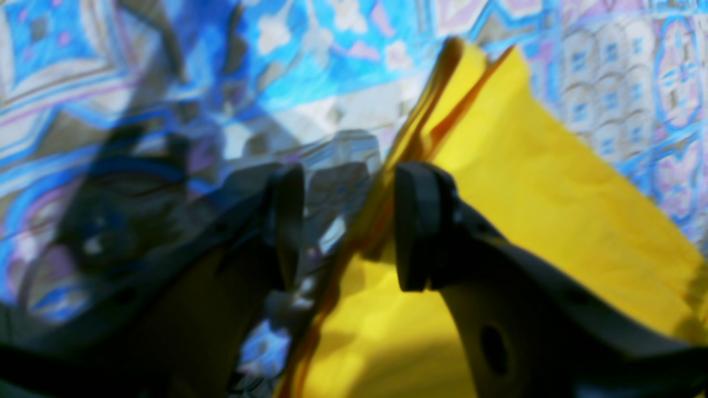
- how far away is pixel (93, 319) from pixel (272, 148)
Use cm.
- That's roughly 8.3 centimeters.
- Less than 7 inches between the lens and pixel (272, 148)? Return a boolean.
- True
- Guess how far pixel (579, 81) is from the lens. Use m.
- Looks like 0.176 meters.
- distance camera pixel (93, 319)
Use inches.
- Pixel (93, 319) sits about 2.1 inches away.
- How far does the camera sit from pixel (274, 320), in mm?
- Maybe 137 millimeters.
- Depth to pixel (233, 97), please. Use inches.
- Close to 4.5 inches.
